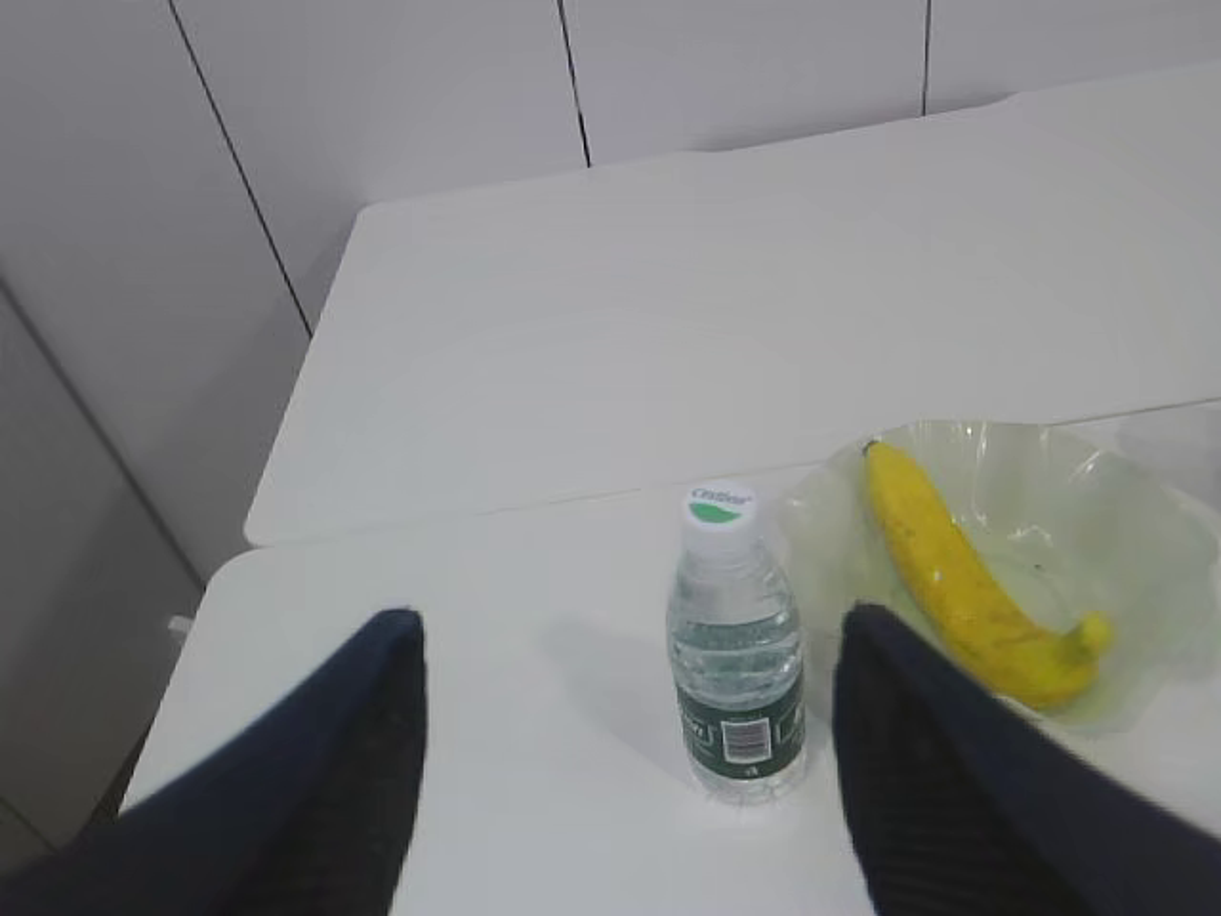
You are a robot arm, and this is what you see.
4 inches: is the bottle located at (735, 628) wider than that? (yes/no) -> No.
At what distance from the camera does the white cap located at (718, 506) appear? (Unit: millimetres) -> 358 millimetres from the camera.
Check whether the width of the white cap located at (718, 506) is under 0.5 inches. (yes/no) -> No.
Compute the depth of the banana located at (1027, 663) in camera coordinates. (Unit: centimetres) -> About 43.3 centimetres from the camera.
